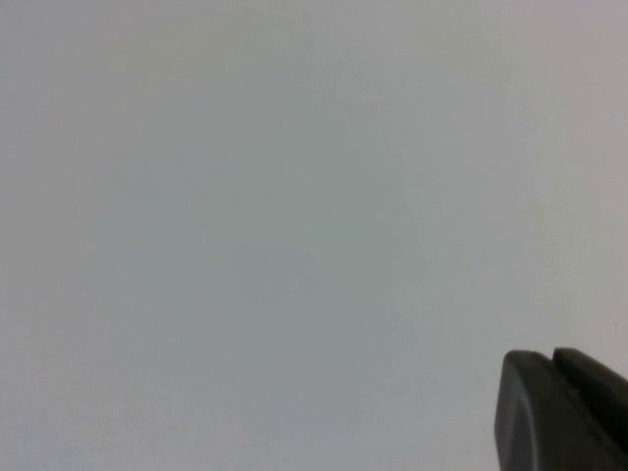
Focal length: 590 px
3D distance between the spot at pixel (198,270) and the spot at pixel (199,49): 194 mm.
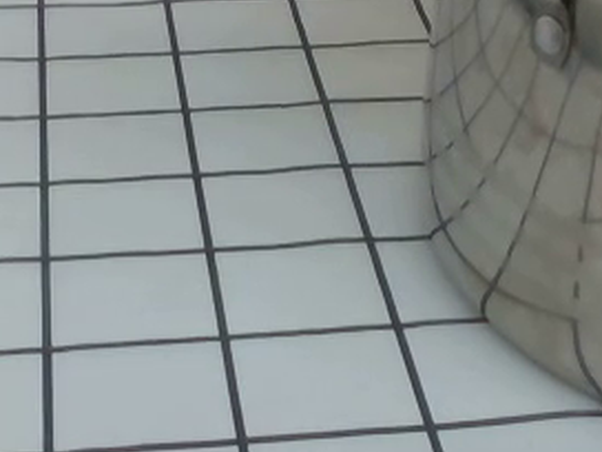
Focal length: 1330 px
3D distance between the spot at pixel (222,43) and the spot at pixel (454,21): 176 mm.
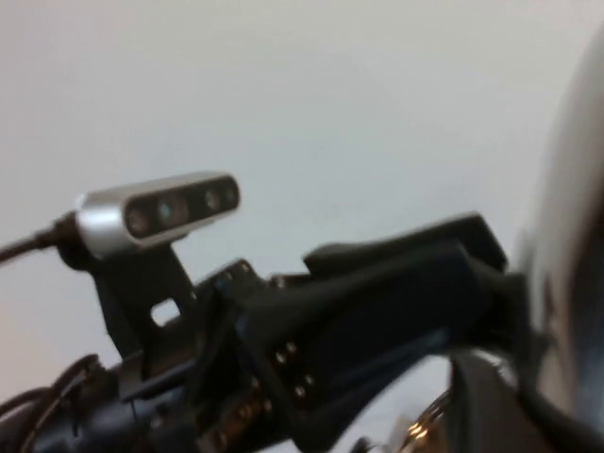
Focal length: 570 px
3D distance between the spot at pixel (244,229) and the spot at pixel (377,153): 197 mm.
